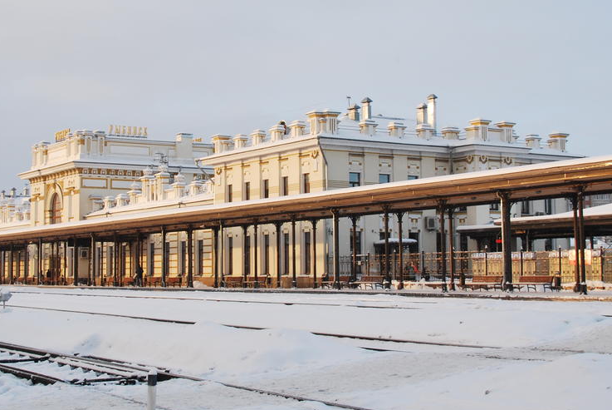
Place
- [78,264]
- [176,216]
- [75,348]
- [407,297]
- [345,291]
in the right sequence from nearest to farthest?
[75,348] < [407,297] < [345,291] < [176,216] < [78,264]

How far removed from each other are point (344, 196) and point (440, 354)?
21479 mm

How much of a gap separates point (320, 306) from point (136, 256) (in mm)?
40583

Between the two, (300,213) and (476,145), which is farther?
(476,145)

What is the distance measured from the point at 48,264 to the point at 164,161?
44.6 feet

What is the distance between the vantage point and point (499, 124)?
5582 cm

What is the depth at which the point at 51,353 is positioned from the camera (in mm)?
15016

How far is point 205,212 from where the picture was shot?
140 feet

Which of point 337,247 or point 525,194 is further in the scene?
point 337,247

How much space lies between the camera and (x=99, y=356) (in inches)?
594

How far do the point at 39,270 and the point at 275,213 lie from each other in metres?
28.6

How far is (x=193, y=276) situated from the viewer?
54.6m

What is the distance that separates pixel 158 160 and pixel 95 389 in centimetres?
6438

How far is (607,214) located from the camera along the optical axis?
40.0 metres

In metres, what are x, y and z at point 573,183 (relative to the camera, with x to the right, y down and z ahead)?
(8.14, -0.67, 27.92)

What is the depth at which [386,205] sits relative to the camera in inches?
1368

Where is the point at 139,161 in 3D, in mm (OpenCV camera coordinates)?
(-14018, -3622, 75456)

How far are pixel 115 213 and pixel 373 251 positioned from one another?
23.5 m

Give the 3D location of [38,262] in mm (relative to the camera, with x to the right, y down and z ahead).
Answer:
(-19020, 4077, 63930)

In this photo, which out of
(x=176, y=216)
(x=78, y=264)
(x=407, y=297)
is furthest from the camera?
(x=78, y=264)

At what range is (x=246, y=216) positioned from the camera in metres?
41.2

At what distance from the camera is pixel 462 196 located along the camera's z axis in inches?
1316

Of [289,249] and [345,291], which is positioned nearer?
[345,291]
